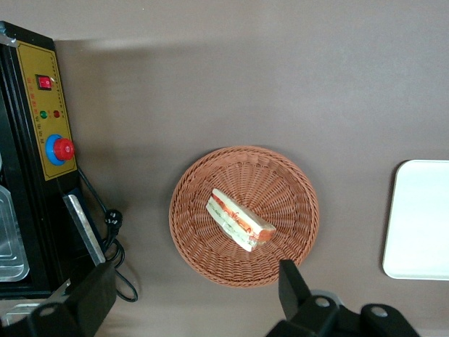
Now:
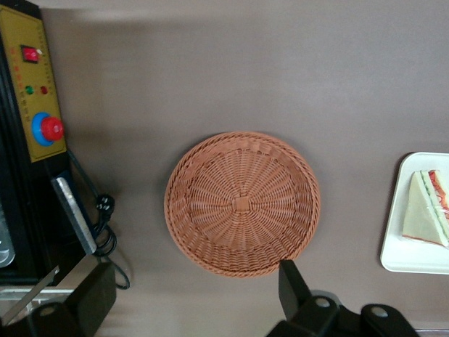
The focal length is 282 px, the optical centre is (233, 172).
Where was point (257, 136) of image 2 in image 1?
[254, 149]
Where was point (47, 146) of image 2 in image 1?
[59, 165]
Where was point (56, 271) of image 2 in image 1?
[68, 284]
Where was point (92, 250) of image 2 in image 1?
[101, 263]
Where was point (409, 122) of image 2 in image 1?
[402, 131]
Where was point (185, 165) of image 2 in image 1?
[188, 179]
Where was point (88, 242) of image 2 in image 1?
[98, 255]
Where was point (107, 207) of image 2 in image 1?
[115, 221]
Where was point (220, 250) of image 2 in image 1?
[224, 260]
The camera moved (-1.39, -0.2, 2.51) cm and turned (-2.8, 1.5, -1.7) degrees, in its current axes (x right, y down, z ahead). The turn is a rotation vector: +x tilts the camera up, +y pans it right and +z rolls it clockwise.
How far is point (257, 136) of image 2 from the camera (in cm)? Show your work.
Match in image 1: (254, 149)
Lens distortion: small
With the camera's turn undone = (254, 149) rotated by (2.8, -1.5, 1.7) degrees = (248, 136)
Disparity in x = 248 - 257 = -9 px, too small to triangulate
Depth ≈ 50.6 cm
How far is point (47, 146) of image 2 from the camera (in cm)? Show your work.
Match in image 1: (59, 165)
Lens distortion: small
With the camera's turn undone = (59, 165) rotated by (2.8, -1.5, 1.7) degrees = (49, 146)
Disparity in x = 49 - 47 = 2 px, too small to triangulate
Depth ≈ 48.6 cm
